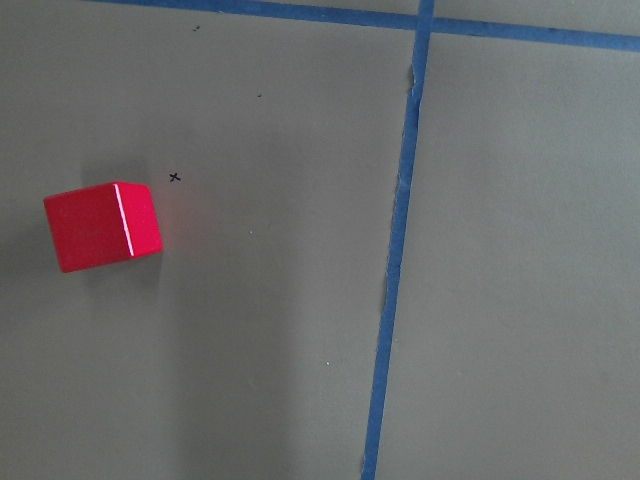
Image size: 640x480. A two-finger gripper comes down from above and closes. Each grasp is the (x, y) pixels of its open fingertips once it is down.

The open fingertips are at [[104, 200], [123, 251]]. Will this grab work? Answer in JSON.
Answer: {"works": false, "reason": "too_narrow"}

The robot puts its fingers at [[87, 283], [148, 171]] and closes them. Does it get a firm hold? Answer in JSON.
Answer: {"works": true}

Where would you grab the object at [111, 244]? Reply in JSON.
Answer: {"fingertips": [[93, 175], [133, 275]]}

